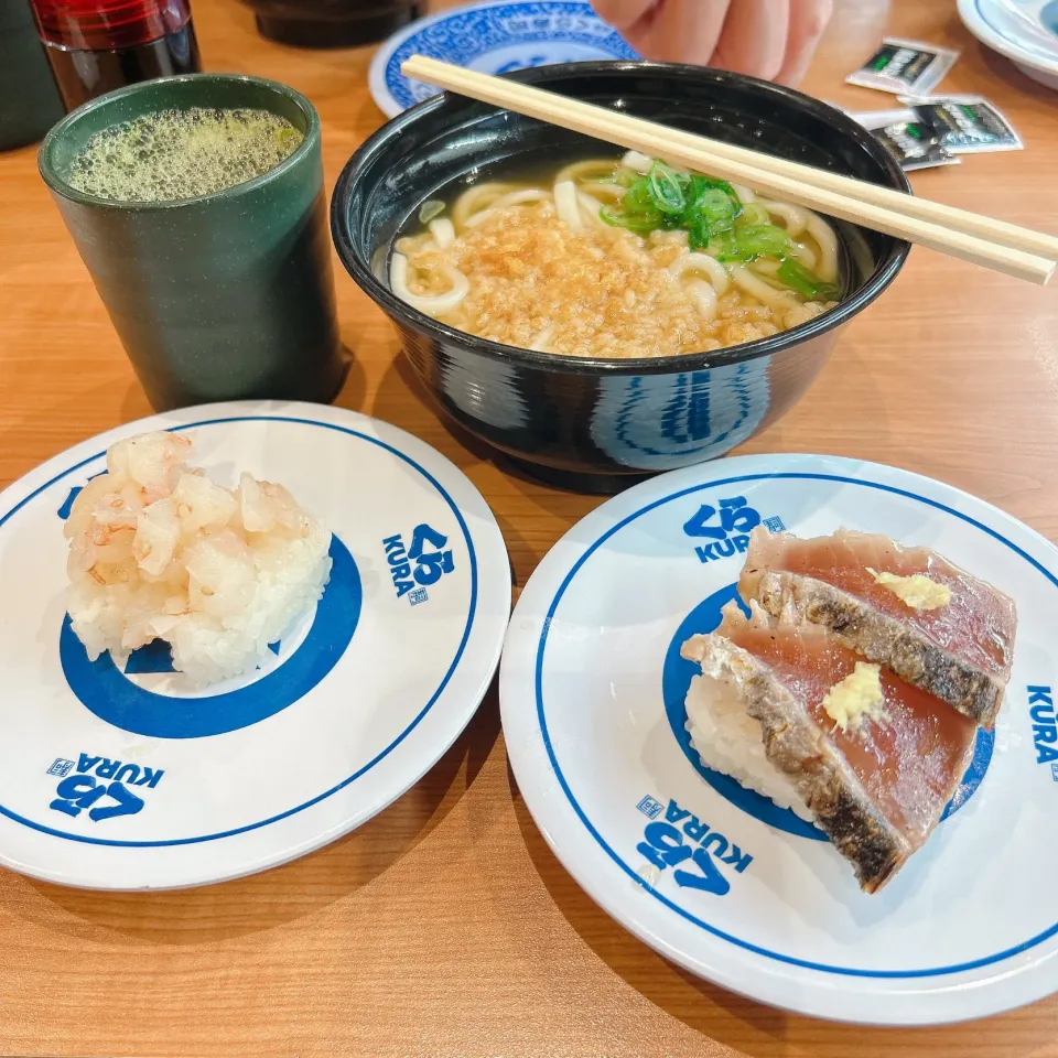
The seared bonito nigiri at [826, 735] has a width of 3.3 centimeters.
The width across the shrimp nigiri sushi works out to 5.0 centimeters.
The longest visible dimension of the dark cup in background at [212, 256] is 8.6 centimeters.
A grasp on the dark cup in background at [212, 256] requires a jaw opening of about 6.0 centimeters.
Along its longest axis, the condiment packet at [965, 123] measures 4.7 centimeters.
